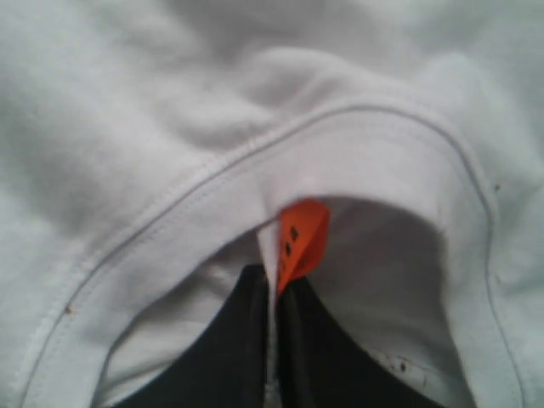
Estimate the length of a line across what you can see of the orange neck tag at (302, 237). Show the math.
Real size ~ 2.1 cm
Edge pixels: (301, 276), (305, 198)
Apparent size = sqrt((305 - 301)**2 + (276 - 198)**2) = 78 px
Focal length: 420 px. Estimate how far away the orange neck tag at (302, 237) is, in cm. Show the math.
Distance from the camera = focal length * real size / apparent size = 420 * 2.1 / 78 = 11.3 cm
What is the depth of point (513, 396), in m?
0.130
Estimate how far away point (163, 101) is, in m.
0.113
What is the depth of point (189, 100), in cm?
11.3
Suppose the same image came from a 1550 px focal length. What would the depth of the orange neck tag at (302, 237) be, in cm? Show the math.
Distance from the camera = focal length * real size / apparent size = 1550 * 2.1 / 78 = 41.7 cm
